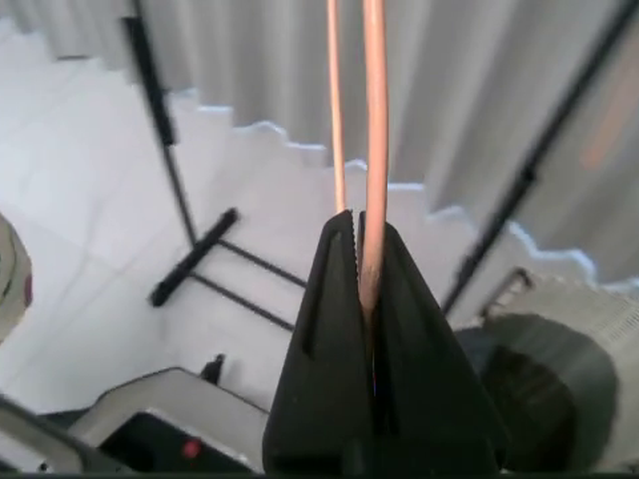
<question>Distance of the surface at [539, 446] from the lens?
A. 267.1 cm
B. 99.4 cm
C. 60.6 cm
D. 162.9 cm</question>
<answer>B</answer>
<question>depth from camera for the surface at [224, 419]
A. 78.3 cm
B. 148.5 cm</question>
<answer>A</answer>
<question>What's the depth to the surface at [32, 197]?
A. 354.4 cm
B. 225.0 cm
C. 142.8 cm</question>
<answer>C</answer>
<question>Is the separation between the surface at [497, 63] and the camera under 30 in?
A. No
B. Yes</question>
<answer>A</answer>
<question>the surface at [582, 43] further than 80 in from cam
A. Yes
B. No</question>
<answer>B</answer>
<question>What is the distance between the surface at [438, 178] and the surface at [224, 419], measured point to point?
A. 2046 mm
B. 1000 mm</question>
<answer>B</answer>
